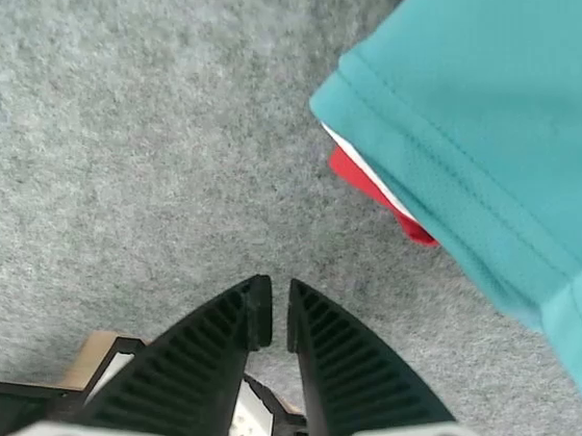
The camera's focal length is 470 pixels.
the point at (199,59) camera depth: 0.175m.
lens-to-point at (501,292) distance: 0.135m.
distance from camera to the point at (278,283): 0.228m.
depth reading for the point at (114,332): 0.259m.
range to the point at (66,113): 0.193m.
point-to-point distance the point at (278,283)–the point at (447,428): 0.153m.
the point at (190,340) depth value: 0.103m.
depth at the point at (447,428): 0.078m.
